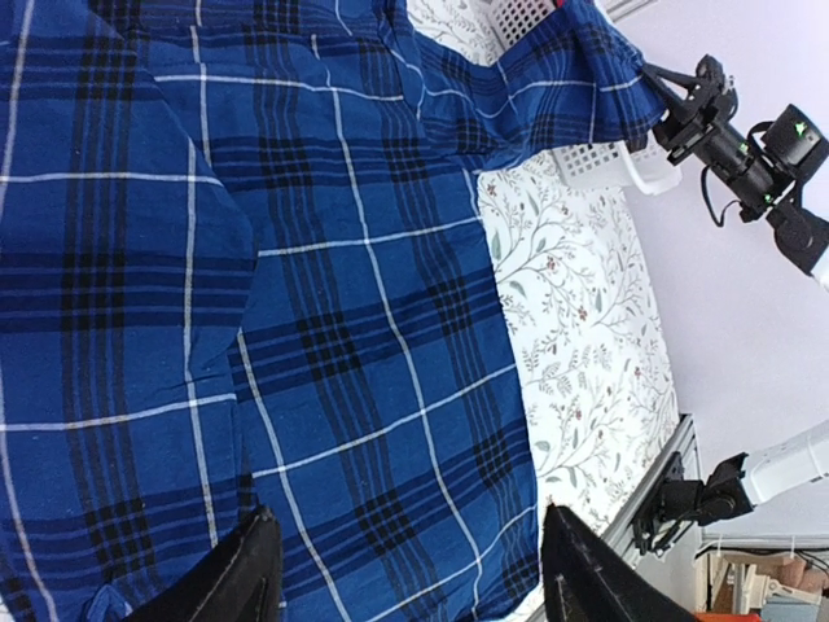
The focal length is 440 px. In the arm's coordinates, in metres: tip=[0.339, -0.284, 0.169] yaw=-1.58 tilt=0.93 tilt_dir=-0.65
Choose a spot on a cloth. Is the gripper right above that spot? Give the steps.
Cloth: at (249, 284)
Where the gripper would land: (230, 462)
Gap right in the image ~ 0.003 m
Gap up in the image ~ 0.096 m
Image right, in the arm's axes = (cos(yaw), sin(yaw)) = (cos(-1.58), sin(-1.58)) = (-0.009, -1.000)
Image up, in the arm's axes = (-sin(yaw), cos(yaw)) = (1.000, -0.009)
Move = gap right * image right + gap up * image up = 0.003 * (-0.009, -1.000) + 0.096 * (1.000, -0.009) = (0.096, -0.004) m
Target = tip + move = (0.339, -0.284) + (0.096, -0.004) = (0.435, -0.288) m
Length of the move = sqrt(0.096**2 + (-0.004)**2) = 0.096 m
Lined up (within 0.02 m)? 0.096 >= 0.02, so no
